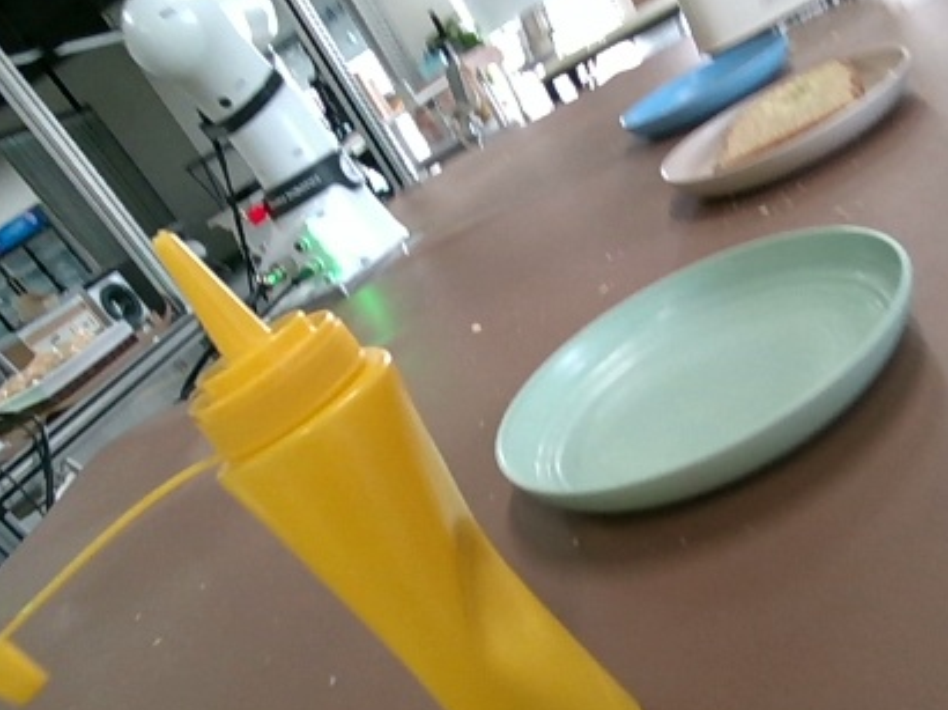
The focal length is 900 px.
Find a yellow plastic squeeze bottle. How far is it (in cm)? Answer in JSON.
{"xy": [306, 415], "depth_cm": 18.3}
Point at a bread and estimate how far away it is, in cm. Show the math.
Position in the image: (805, 100)
Endpoints: (724, 142), (857, 72)
Size in the image = sqrt((857 - 724)^2 + (142 - 72)^2) = 150 px
Real size: about 10.9 cm
Distance = focal length * real size / size in the image = 900 * 10.9 / 150 = 65.4 cm
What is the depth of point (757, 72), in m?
0.90
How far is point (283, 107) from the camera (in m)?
1.09
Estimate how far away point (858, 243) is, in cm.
40.4
